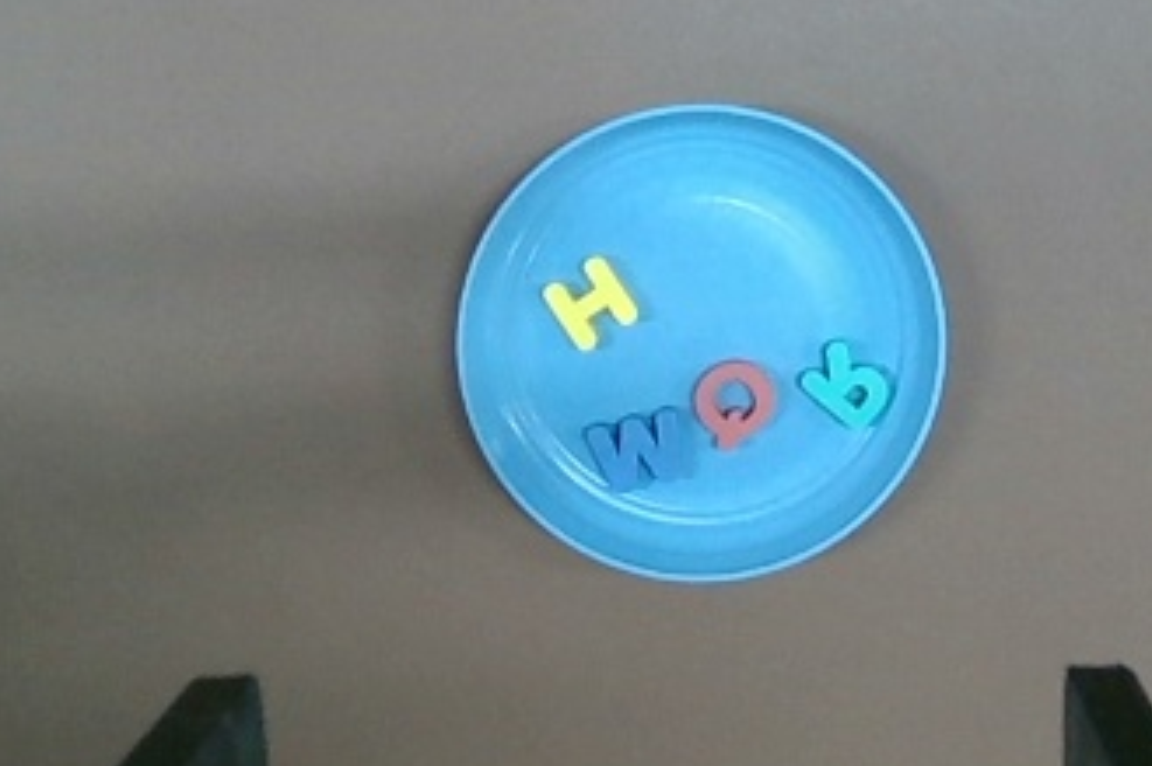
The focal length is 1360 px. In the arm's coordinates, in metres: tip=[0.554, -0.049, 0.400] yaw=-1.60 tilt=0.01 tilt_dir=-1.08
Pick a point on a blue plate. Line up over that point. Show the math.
Blue plate: at (751, 208)
Going straight down, the gripper lands at: (715, 231)
Offset right in the picture ≈ 0.015 m
Offset up in the picture ≈ 0.009 m
Picture right, in the arm's axes = (cos(yaw), sin(yaw)) = (cos(-1.60), sin(-1.60)) = (-0.029, -1.000)
Picture up, in the arm's axes = (-sin(yaw), cos(yaw)) = (1.000, -0.029)
Move = offset right * picture right + offset up * picture up = 0.015 * (-0.029, -1.000) + 0.009 * (1.000, -0.029) = (0.009, -0.015) m
Target = tip + move = (0.554, -0.049) + (0.009, -0.015) = (0.563, -0.064) m
Length of the move = sqrt(0.009^2 + (-0.015)^2) = 0.017 m
Lined up before moving (within 0.02 m)? 0.017 < 0.02, so yes
